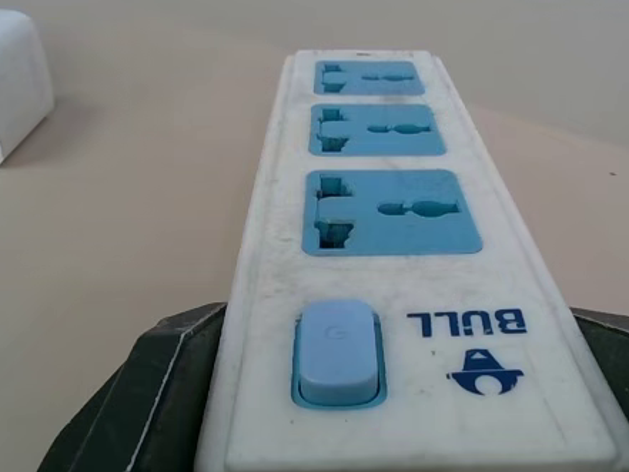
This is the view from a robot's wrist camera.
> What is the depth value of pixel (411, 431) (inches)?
approximately 2.6 inches
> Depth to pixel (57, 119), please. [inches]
approximately 9.0 inches
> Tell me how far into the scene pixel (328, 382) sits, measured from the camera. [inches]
approximately 2.7 inches
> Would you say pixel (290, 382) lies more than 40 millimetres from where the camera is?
yes
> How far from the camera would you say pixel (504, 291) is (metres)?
approximately 0.085 metres
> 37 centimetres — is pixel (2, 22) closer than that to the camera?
yes
